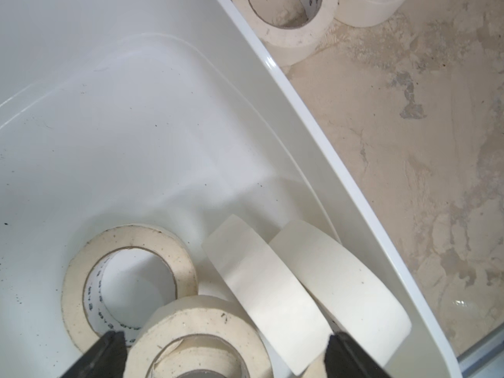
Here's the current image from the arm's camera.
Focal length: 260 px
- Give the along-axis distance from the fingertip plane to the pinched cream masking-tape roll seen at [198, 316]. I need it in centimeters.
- Something like 6.8 centimeters.
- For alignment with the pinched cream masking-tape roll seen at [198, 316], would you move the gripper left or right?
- Confirmed: left.
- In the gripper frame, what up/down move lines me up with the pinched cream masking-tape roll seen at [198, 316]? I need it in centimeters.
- The up/down offset of the pinched cream masking-tape roll seen at [198, 316] from the tool axis, in gripper coordinates, is 6.7 centimeters down.
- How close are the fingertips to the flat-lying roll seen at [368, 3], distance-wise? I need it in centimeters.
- Around 33.4 centimeters to the flat-lying roll seen at [368, 3].
